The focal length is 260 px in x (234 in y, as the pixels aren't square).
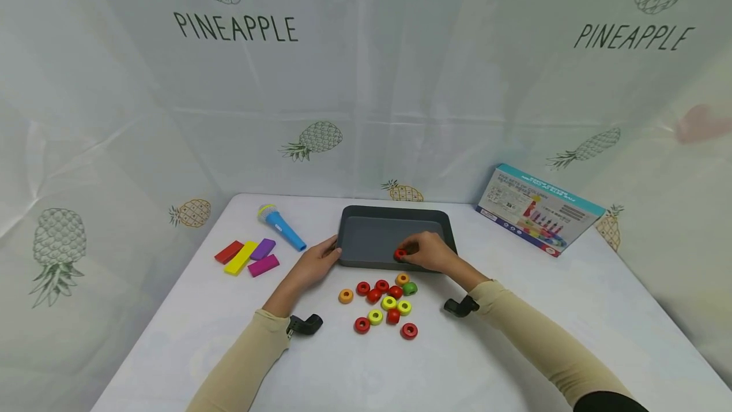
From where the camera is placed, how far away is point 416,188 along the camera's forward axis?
71.7cm

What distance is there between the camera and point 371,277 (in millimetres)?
558

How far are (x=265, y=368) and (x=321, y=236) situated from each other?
1.103ft

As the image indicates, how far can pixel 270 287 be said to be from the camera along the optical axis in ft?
1.799

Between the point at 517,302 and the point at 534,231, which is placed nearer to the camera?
the point at 517,302

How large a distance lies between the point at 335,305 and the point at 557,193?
1.718ft

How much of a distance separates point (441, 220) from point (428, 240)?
0.639 feet

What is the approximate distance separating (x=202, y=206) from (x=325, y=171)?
1.162ft

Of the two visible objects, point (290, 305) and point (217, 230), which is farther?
point (217, 230)

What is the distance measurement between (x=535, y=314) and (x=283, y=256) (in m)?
0.489

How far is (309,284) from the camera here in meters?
0.491

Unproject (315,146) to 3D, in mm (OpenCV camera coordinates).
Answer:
(-116, -151, 602)

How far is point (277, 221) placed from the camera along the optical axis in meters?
0.650

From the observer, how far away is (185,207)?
25.62 inches

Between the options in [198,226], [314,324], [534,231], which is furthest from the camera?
[198,226]

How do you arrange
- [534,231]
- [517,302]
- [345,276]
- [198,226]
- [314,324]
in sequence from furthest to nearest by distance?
1. [198,226]
2. [534,231]
3. [345,276]
4. [314,324]
5. [517,302]

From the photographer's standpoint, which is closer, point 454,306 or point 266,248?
point 454,306

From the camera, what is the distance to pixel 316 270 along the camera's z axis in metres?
0.494

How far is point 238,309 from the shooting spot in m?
0.514

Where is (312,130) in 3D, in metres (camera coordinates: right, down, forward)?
(-0.115, -0.180, 0.561)

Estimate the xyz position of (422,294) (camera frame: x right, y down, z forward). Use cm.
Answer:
(11.5, 19.9, 53.4)

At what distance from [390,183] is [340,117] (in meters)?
0.238

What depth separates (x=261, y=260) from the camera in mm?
575
